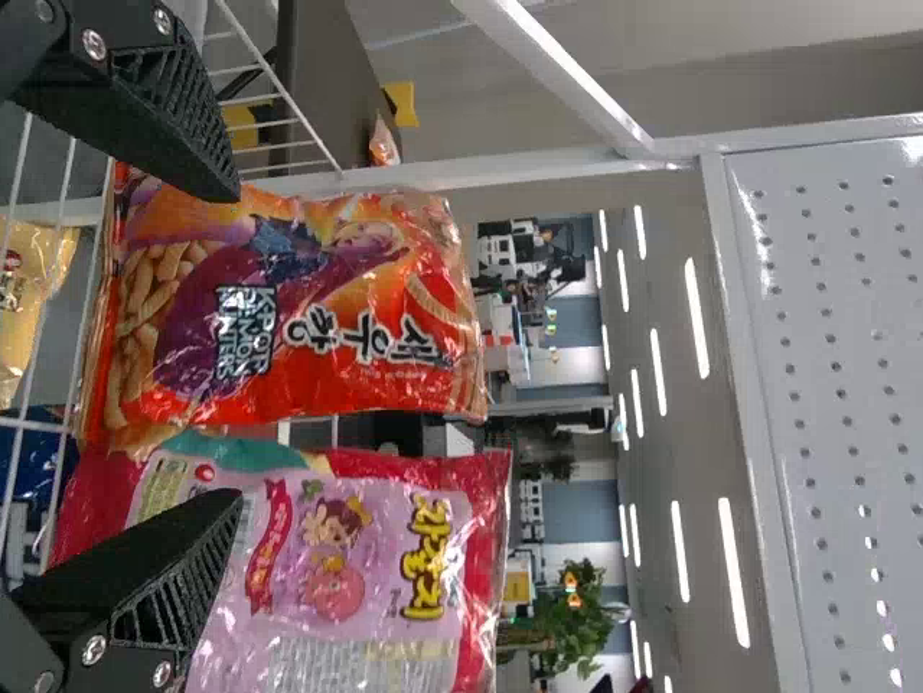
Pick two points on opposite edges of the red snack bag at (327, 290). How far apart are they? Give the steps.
True span: about 20.2 cm
Opposite edges: (98, 302), (469, 284)
Span in the image = sqrt((469 - 98)^2 + (302 - 284)^2) = 371 px
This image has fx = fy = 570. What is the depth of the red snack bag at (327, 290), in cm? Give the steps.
Distance from the camera = focal length * true span / span in the image = 570 * 20.2 / 371 = 31.0 cm
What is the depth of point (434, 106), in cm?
186.3
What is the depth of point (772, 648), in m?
0.288
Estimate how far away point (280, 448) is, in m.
0.313
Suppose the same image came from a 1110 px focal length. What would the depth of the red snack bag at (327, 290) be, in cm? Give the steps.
Distance from the camera = focal length * true span / span in the image = 1110 * 20.2 / 371 = 60.4 cm
